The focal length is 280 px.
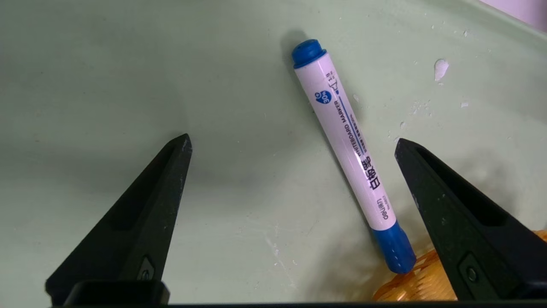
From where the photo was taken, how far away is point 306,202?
151 millimetres

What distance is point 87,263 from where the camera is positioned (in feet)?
0.210

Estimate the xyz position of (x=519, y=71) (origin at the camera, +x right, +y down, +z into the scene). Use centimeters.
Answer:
(15.1, -5.2, 16.7)

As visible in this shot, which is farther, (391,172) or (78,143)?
(391,172)

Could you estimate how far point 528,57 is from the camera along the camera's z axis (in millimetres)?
165

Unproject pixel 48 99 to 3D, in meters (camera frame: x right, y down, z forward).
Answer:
(-0.089, -0.022, 0.108)

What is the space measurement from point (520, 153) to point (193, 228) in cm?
21.8

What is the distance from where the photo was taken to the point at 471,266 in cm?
7.6

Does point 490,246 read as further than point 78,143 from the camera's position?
No

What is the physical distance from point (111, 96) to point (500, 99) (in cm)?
21.5

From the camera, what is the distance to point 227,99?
126 millimetres

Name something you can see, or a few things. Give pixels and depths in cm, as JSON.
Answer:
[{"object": "white marker", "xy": [350, 154], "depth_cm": 13.5}]

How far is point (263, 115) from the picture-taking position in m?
0.132

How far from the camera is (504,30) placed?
0.507ft

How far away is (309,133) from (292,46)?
4.3cm

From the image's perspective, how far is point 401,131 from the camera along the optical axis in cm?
15.6

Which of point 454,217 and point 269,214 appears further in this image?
point 269,214

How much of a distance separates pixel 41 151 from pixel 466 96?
0.715 feet
